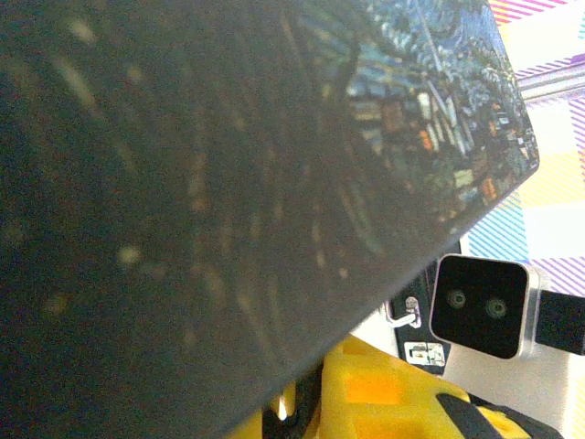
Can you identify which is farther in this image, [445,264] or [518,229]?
[518,229]

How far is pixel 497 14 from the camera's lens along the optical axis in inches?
19.03

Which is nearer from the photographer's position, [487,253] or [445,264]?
[445,264]

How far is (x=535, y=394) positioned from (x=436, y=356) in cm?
25.5

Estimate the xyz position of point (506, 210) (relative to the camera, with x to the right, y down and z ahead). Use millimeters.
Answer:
(380, -17, 616)

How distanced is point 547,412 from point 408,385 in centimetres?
13.4

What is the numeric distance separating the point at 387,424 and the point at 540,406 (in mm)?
142

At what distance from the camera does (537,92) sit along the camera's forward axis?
2.002ft

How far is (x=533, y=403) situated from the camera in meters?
0.155

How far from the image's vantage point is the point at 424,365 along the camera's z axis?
40.0cm

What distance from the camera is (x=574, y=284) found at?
0.549 metres

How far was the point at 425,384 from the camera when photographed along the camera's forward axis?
0.065m

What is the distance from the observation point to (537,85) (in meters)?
0.607

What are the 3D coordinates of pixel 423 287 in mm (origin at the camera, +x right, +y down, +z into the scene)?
(145, 71, 381)

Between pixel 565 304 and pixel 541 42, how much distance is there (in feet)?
1.857

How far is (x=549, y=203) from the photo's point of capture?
0.587 meters

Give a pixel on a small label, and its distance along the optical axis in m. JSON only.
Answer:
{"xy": [420, 351], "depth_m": 0.398}

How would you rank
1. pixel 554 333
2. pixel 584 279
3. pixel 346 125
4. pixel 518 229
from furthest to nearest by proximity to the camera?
1. pixel 518 229
2. pixel 584 279
3. pixel 554 333
4. pixel 346 125
